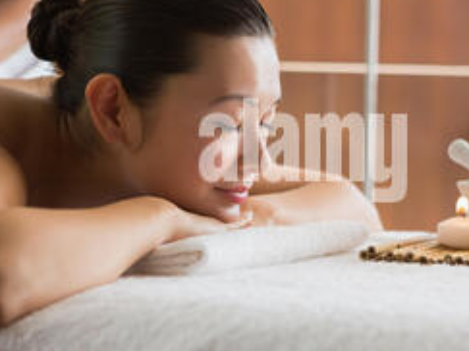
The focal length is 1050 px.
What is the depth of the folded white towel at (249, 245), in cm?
109.5
